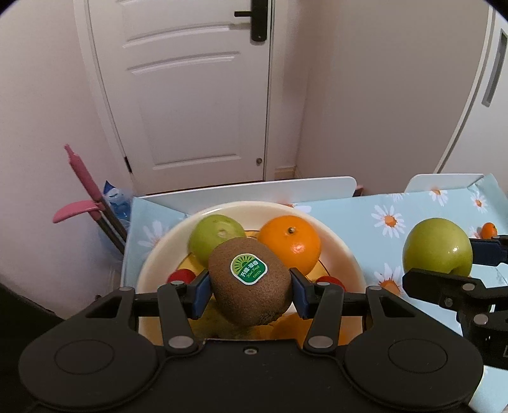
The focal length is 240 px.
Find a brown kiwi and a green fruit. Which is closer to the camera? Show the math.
Brown kiwi: at (251, 281), depth: about 12.7 cm
Green fruit: at (213, 233), depth: about 20.0 cm
Depths: 12.7 < 20.0
Closer: brown kiwi
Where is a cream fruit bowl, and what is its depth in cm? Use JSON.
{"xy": [346, 254], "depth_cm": 21.2}
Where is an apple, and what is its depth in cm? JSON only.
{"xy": [437, 248], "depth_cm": 10.8}
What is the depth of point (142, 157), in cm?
116.0
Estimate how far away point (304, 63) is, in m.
0.902
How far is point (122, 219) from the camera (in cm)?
73.6
